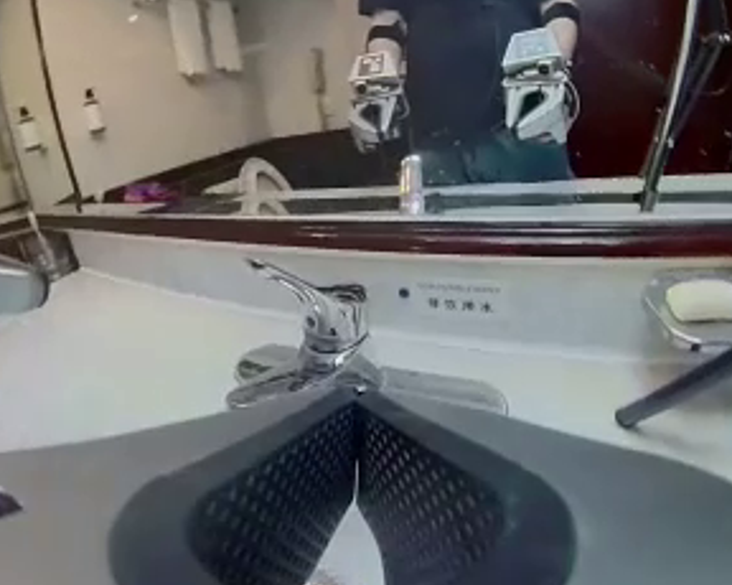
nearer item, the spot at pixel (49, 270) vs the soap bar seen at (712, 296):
The soap bar seen at (712, 296)
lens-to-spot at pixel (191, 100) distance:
58.2 in
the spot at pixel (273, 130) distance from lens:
75.2 in
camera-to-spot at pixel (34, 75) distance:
35.8 in
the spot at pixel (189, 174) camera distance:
61.2 in
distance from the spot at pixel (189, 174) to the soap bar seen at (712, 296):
69.4 in
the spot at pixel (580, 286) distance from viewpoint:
12.1 in
